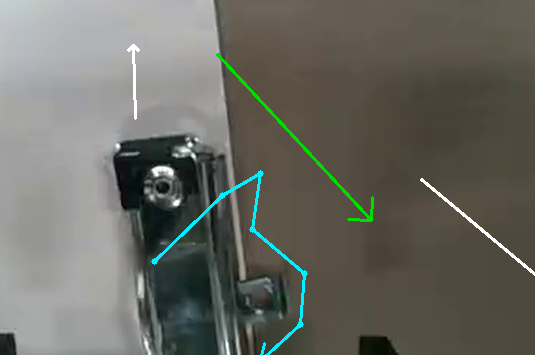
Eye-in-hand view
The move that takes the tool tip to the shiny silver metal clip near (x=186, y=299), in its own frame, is 0.1 in left, 0.5 in up and 0.0 in back.
